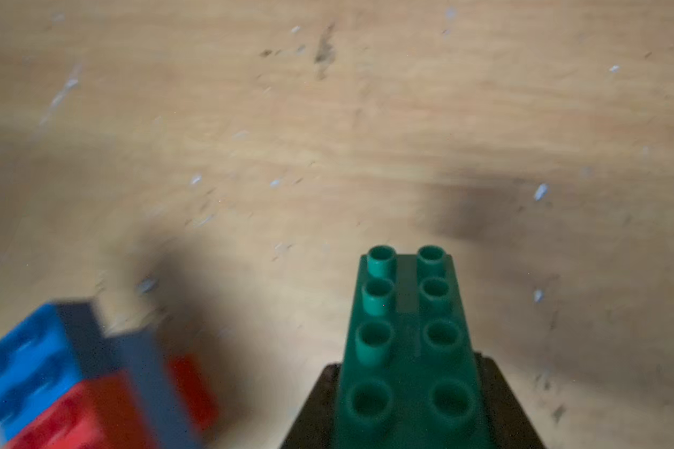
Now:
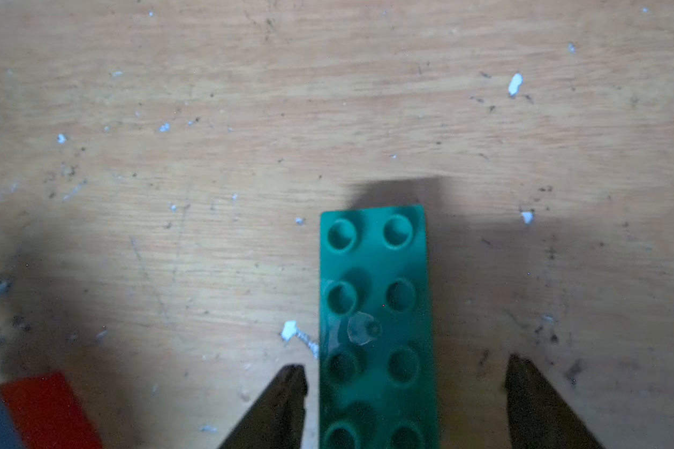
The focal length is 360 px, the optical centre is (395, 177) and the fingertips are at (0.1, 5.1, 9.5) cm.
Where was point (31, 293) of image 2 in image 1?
[171, 293]
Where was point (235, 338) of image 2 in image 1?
[319, 350]
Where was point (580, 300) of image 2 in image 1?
[569, 362]
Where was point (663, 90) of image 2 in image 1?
[649, 214]
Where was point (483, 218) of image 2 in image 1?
[505, 291]
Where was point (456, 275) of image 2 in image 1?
[481, 330]
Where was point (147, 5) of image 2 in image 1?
[265, 81]
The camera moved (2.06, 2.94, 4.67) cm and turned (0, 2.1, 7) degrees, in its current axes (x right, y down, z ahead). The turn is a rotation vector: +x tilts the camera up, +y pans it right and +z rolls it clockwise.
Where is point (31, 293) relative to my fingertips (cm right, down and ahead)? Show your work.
Match in image 1: (171, 293)
Lens distortion: small
Without the rotation = (171, 293) rotated by (0, -2.1, -7) degrees = (169, 324)
Shift in x = 169 − 31 = 138 px
Pixels from centre = 169 − 395 = -226 px
Depth = (focal length × move right − pixels from centre × move ahead) ÷ shift = (360 × 2.06 − (-226) × 4.67) ÷ 138 = (741.6 − (-1055.42)) ÷ 138 = 1797.02 ÷ 138 = 13.0 cm
Right of the camera ≈ -13.2 cm
Down from the camera ≈ 3.9 cm
Offset = (right, down, depth) − fingertips = (-13.2, 3.9, 13.0) − (0.1, 5.1, 9.5) = (-13.3, -1.2, 3.5) cm
Between the fingers? no
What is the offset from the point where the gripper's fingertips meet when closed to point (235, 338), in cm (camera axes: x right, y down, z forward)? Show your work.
Match in image 1: (319, 350)
Lens distortion: small
Without the rotation = (319, 350) rotated by (0, -2.1, -7) degrees = (327, 360)
Shift in x = 327 − 235 = 92 px
Pixels from centre = 327 − 395 = -68 px
Depth = (focal length × move right − pixels from centre × move ahead) ÷ shift = (360 × 2.06 − (-68) × 4.67) ÷ 92 = (741.6 − (-317.56)) ÷ 92 = 1059.16 ÷ 92 = 11.5 cm
Right of the camera ≈ -5.1 cm
Down from the camera ≈ 4.8 cm
Offset = (right, down, depth) − fingertips = (-5.1, 4.8, 11.5) − (0.1, 5.1, 9.5) = (-5.2, -0.3, 2.0) cm
Between the fingers? no
